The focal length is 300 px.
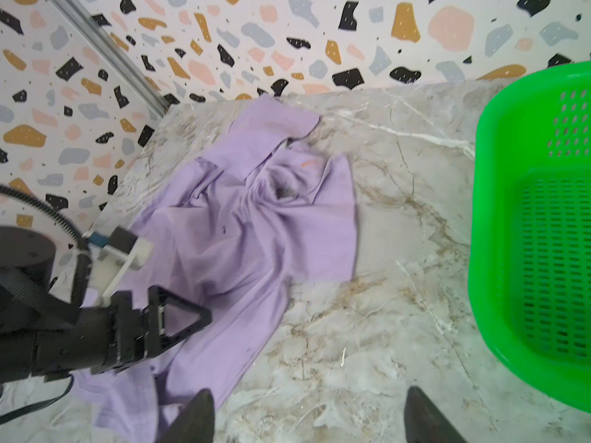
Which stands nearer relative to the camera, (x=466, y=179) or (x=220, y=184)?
(x=466, y=179)

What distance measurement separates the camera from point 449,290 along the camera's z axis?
0.29 metres

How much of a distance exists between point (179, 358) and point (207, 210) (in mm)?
225

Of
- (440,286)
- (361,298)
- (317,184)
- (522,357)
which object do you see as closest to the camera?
(522,357)

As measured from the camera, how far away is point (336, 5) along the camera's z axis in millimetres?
437

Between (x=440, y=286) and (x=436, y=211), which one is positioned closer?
(x=440, y=286)

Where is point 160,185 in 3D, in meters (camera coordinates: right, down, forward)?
(-0.275, -0.068, 0.622)

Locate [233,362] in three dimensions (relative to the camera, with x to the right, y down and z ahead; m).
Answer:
(-0.075, 0.162, 0.359)

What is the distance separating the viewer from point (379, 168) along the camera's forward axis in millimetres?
409

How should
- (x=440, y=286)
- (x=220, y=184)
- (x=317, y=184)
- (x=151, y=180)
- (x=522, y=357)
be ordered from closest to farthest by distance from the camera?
(x=522, y=357), (x=440, y=286), (x=317, y=184), (x=220, y=184), (x=151, y=180)

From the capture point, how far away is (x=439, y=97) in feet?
1.39

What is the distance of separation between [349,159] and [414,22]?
0.20 meters

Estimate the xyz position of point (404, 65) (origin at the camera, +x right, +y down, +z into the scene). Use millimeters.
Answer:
(172, -230, 466)

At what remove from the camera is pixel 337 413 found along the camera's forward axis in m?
0.28

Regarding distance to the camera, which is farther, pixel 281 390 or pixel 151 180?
pixel 151 180

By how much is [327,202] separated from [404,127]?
0.499 ft

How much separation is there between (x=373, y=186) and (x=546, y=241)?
0.642ft

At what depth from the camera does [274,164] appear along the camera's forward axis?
50.2 cm

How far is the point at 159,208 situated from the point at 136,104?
0.35m

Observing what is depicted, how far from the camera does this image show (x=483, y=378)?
0.25 m

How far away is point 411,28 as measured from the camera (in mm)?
421

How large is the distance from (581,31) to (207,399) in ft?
1.70

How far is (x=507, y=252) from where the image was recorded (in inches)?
11.12
